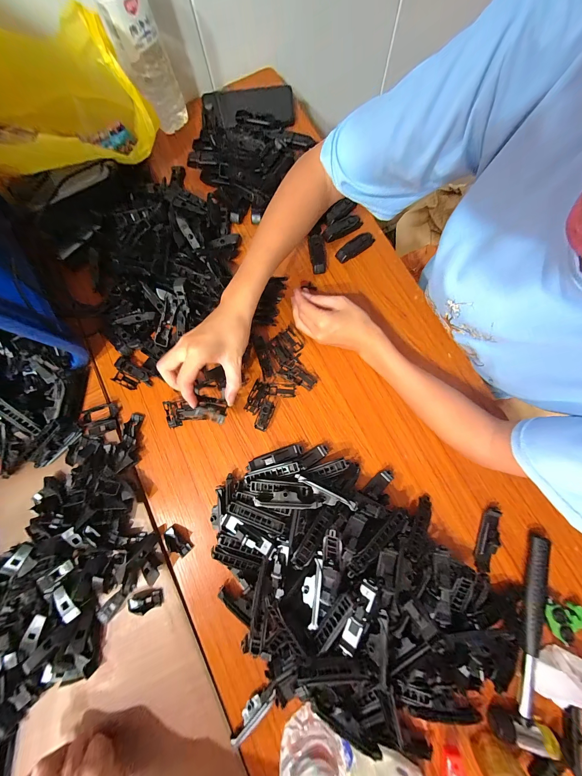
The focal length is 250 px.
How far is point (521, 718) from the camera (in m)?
0.288
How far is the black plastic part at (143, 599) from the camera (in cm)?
32.1
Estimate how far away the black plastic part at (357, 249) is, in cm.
40.2
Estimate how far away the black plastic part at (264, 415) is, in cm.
36.3
